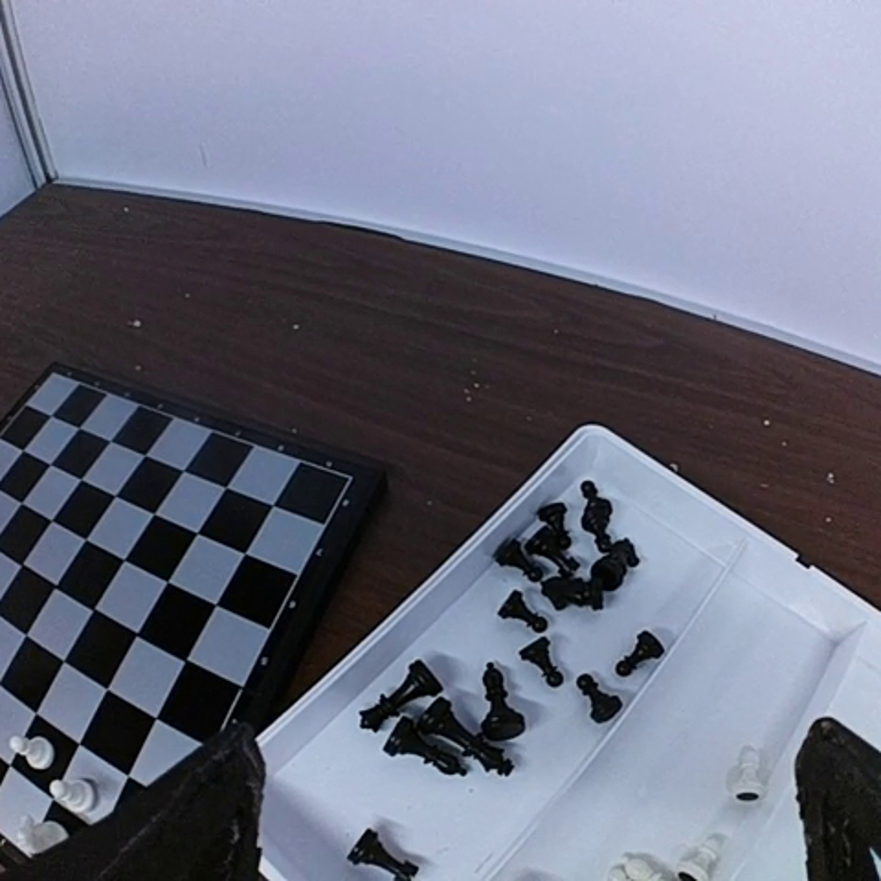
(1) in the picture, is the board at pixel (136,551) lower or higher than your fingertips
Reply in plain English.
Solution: In the picture, the board at pixel (136,551) appears higher than the fingertips.
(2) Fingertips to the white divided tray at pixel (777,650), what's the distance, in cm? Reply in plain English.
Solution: The distance from the fingertips to the white divided tray at pixel (777,650) is 25.2 cm.
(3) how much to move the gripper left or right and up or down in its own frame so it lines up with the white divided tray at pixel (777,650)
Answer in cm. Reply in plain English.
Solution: The alignment correction needed for the white divided tray at pixel (777,650) in the end effector's frame is 13.2 cm to the right and 13.7 cm down.
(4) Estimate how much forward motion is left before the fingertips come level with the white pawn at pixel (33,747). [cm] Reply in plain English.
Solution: Projected onto the approach axis, the distance from the fingertips to the white pawn at pixel (33,747) comes to 6.4 cm.
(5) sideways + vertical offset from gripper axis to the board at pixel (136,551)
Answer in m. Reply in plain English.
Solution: The in-plane displacement from the gripper axis to the board at pixel (136,551) amounts to 0.208 m to the left and 0.084 m down.
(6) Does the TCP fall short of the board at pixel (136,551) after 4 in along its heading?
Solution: yep
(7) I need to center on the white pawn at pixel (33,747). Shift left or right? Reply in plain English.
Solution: For alignment with the white pawn at pixel (33,747), the direction of travel is left.
